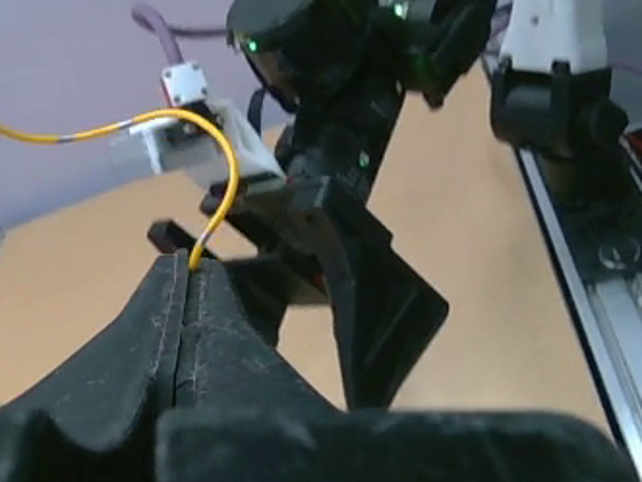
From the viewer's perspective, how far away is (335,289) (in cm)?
35.8

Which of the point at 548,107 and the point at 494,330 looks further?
the point at 494,330

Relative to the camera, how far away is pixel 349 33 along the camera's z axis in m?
0.387

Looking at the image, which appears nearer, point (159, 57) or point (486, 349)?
point (486, 349)

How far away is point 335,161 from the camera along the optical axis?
0.402 metres

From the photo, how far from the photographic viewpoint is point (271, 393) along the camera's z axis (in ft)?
0.269

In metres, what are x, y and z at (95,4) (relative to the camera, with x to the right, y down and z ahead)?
(-0.267, -0.281, 0.860)

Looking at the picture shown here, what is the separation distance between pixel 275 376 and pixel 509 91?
0.545m

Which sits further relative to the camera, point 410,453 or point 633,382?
point 633,382

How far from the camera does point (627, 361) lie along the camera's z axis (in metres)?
0.578

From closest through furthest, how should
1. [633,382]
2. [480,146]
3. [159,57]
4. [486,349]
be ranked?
[633,382]
[486,349]
[480,146]
[159,57]

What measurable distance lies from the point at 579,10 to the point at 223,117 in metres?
0.322

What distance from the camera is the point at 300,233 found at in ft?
1.262

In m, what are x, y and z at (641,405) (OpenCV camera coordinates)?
(0.217, 0.111, 0.558)

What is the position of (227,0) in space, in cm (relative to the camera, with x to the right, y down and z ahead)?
(-11.0, -28.2, 86.6)

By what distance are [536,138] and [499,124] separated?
0.031 meters

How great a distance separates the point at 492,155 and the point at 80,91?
0.522m

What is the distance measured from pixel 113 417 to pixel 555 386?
557mm

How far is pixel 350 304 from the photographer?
355mm

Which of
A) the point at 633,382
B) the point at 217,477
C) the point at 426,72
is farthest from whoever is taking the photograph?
the point at 633,382

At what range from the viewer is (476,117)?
81.4 cm

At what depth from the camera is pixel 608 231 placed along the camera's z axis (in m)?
0.644

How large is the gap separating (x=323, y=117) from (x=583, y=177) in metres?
0.313
